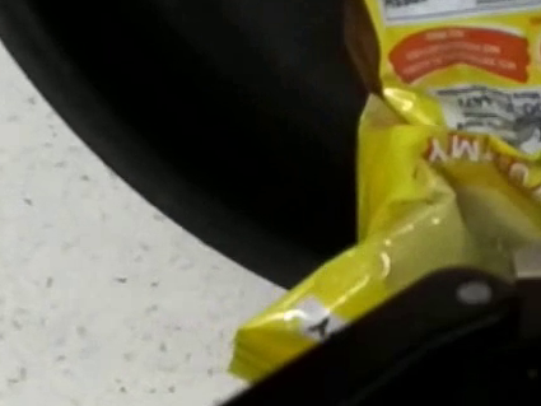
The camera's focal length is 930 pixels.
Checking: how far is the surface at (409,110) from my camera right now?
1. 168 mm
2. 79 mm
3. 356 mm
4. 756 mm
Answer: 1
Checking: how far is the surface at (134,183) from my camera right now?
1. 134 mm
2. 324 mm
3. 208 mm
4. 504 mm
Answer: 3
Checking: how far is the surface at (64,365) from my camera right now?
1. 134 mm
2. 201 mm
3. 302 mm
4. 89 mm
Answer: 3
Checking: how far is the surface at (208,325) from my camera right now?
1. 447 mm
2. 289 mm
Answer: 2
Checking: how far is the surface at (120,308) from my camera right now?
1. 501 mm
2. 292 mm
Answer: 2
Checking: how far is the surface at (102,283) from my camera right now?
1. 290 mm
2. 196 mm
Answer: 1
